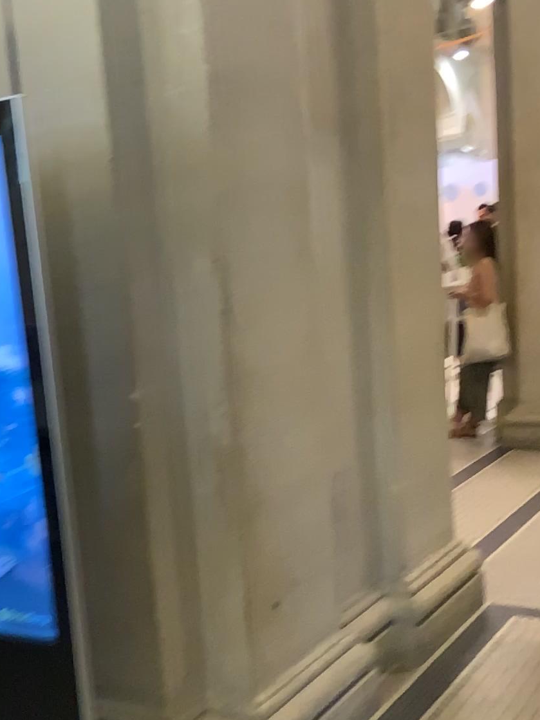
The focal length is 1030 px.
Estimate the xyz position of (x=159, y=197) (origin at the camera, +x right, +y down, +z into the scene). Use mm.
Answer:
(-284, -415, 2668)

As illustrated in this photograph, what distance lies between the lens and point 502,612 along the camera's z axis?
13.3 ft

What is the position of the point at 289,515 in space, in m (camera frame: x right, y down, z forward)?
(0.06, 0.45, 2.96)

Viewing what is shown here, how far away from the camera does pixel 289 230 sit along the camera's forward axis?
3.01 meters

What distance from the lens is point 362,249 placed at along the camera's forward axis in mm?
3569

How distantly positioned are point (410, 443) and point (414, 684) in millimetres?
914

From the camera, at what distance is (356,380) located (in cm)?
358

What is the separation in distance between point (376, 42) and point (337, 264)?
788 mm

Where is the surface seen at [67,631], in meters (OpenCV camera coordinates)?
(-0.45, 0.61, 2.24)

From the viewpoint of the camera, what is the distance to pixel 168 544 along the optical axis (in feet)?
8.88

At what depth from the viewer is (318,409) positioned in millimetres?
3149

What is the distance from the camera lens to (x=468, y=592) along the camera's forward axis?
4061 millimetres

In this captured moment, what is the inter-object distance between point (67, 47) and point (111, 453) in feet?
3.30

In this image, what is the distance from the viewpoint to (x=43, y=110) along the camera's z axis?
2580mm

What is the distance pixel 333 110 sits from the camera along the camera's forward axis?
11.0ft
